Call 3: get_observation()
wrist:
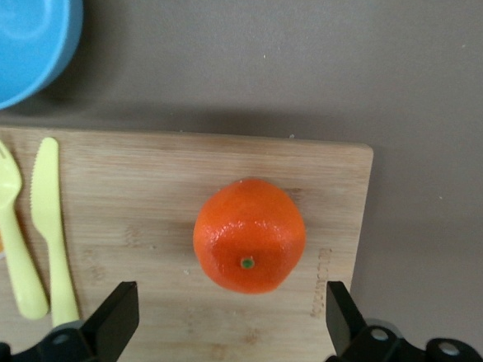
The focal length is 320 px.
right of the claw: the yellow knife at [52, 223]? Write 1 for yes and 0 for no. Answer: 0
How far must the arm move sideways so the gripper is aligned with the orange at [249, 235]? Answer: Right: 0.8 cm.
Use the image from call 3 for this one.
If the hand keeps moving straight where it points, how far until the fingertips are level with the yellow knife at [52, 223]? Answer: 7.5 cm.
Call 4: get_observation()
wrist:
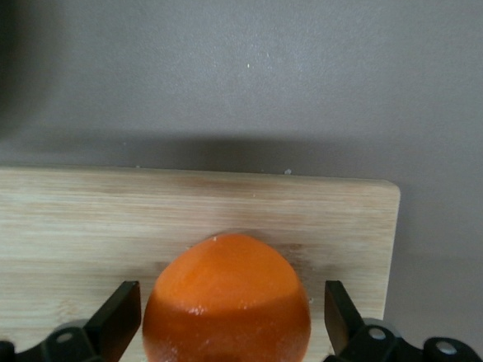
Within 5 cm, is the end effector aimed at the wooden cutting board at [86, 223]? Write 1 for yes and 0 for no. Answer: 0
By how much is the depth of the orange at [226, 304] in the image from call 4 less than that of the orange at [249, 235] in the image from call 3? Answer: 6.6 cm.
